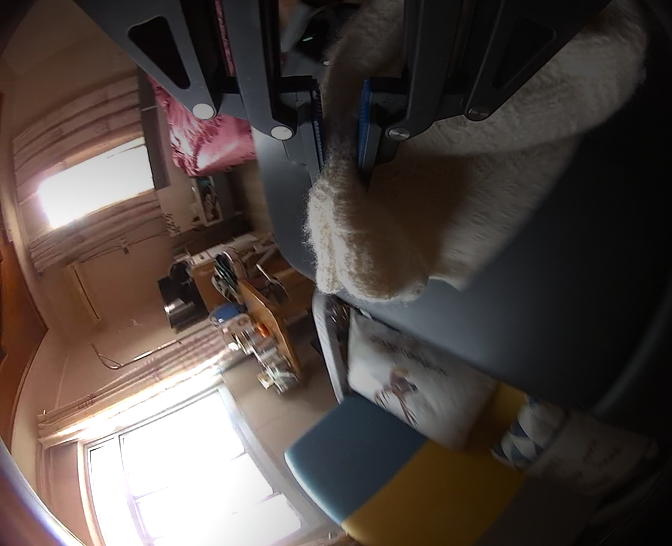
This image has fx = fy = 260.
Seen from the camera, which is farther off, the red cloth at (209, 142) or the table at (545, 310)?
The red cloth
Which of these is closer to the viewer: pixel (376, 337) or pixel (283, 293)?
Pixel (376, 337)
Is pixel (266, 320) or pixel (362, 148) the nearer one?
Pixel (362, 148)
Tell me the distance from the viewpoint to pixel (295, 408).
Approx. 115.0 centimetres
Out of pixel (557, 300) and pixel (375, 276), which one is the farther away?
Pixel (557, 300)
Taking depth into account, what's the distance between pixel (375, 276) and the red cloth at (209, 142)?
Approx. 161.3 centimetres
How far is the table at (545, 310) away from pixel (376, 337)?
Approx. 58.6 centimetres
